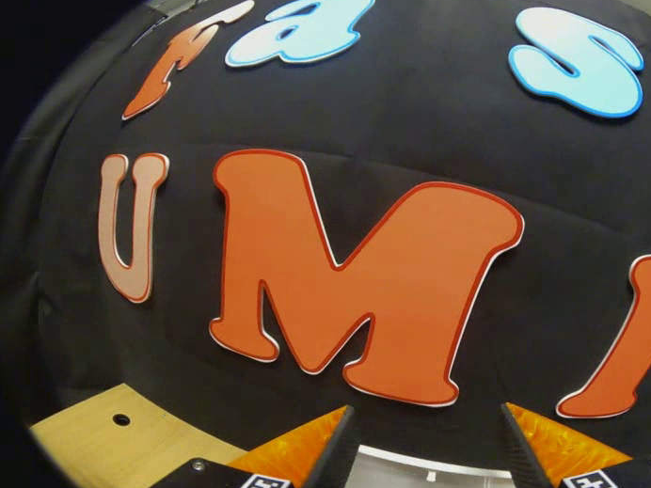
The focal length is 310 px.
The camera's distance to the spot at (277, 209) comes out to 12.3 inches.
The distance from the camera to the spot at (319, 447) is 3.8 inches.
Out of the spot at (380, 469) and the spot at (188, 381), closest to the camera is the spot at (380, 469).
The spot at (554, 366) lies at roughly 9.2 inches from the camera.
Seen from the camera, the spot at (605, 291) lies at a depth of 8.1 inches.
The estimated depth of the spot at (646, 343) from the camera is 7.2 inches.
